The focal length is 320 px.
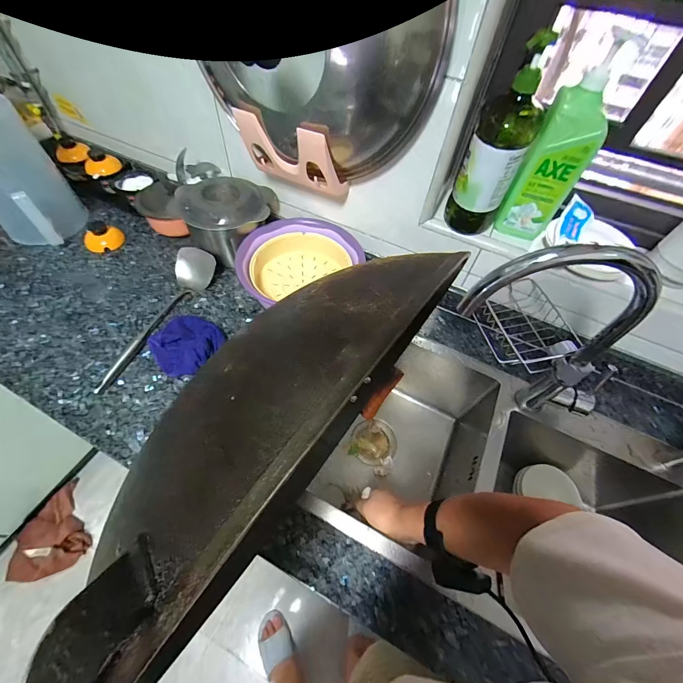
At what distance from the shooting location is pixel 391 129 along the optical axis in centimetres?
53.8

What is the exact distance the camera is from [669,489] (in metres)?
0.570

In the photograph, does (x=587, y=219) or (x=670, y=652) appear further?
(x=587, y=219)

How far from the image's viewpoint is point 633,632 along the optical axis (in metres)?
0.178

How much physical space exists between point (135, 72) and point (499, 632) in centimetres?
134.1

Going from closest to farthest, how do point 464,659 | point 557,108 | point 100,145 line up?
point 464,659
point 557,108
point 100,145

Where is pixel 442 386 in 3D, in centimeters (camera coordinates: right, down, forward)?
(24.5, 10.9, 78.5)

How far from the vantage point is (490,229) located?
0.628m

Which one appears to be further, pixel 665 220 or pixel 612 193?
pixel 612 193

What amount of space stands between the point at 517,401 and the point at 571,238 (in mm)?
322

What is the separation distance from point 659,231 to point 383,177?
530 millimetres

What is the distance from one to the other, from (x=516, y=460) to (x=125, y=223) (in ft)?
3.808

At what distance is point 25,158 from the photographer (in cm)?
70.2

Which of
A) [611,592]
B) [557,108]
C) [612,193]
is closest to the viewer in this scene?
[611,592]

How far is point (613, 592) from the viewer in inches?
7.92

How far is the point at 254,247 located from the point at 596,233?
684 millimetres

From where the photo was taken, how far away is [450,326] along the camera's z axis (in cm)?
73.4

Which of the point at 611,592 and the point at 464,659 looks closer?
the point at 611,592

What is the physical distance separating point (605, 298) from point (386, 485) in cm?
56.9

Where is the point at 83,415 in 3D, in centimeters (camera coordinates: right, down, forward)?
(-45.6, 13.1, 56.8)

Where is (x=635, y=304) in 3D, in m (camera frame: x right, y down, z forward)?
(0.360, -0.046, 0.394)

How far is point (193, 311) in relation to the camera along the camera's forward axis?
28.09 inches

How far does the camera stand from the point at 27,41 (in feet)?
2.632
